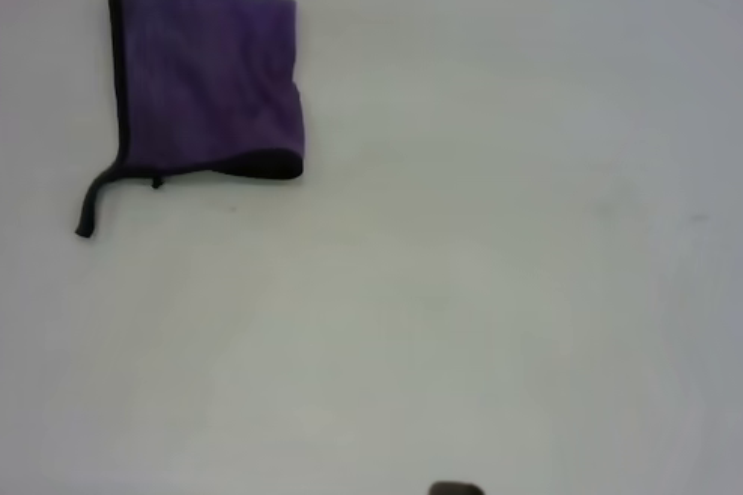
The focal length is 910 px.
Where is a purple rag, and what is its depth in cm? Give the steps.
Location: (203, 53)
Edge pixels: (117, 106), (303, 132)
Span in pixels = √((303 − 117)² + (132 − 106)²) = 188 px
Physical span ≈ 10.9 cm
Depth = focal length × physical span ÷ span in pixels = 910 × 10.9 ÷ 188 = 52.8 cm
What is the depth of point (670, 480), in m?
0.503
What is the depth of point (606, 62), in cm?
57.6
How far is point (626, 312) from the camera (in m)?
0.529
